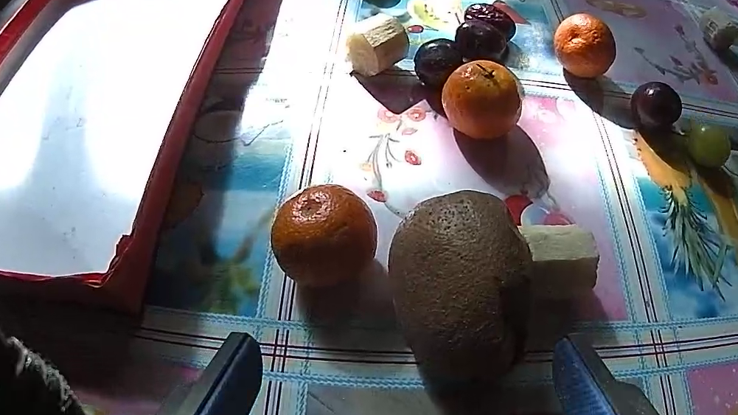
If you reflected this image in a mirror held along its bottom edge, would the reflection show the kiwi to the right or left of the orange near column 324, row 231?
right
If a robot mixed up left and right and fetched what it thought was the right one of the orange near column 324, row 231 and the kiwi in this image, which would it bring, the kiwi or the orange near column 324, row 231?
the orange
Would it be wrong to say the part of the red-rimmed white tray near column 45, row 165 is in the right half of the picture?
yes
